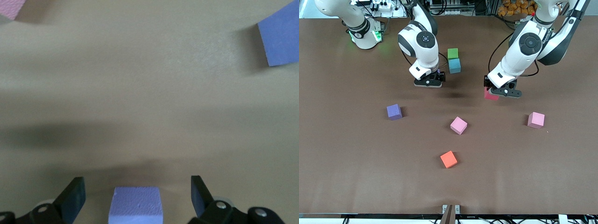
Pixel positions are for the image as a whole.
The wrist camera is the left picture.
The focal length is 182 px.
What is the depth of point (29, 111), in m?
0.228
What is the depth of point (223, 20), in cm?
22.4
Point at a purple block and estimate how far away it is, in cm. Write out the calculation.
Location: (136, 206)
Endpoints: (110, 205), (161, 205)
Size in pixels = 161 - 110 = 51 px
True size ≈ 6.0 cm
Distance = focal length × true size / size in pixels = 182 × 6.0 / 51 = 21.4 cm
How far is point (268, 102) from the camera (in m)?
0.239
